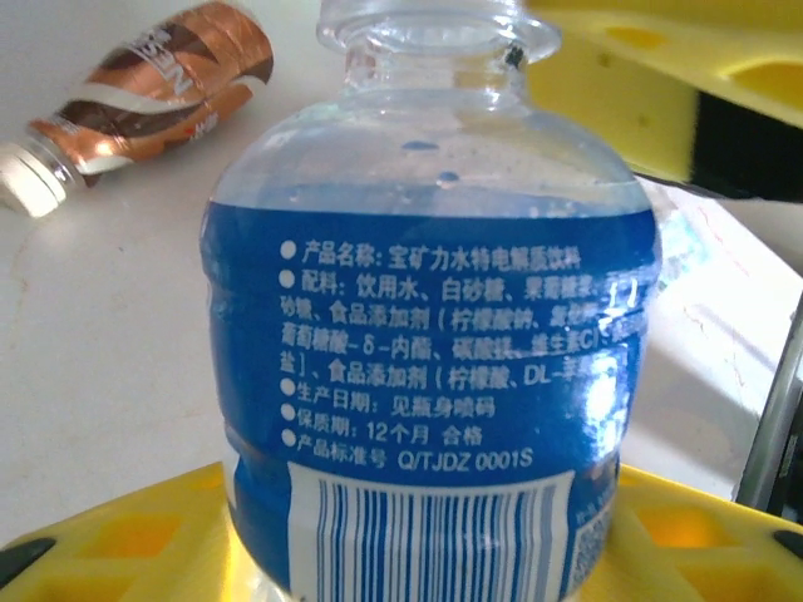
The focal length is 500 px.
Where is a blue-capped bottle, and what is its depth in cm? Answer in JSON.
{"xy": [433, 256], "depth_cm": 5.4}
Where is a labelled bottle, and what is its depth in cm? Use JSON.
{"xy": [163, 88], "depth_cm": 25.0}
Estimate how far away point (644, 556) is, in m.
0.061
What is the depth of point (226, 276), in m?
0.063
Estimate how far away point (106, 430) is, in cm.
20.7
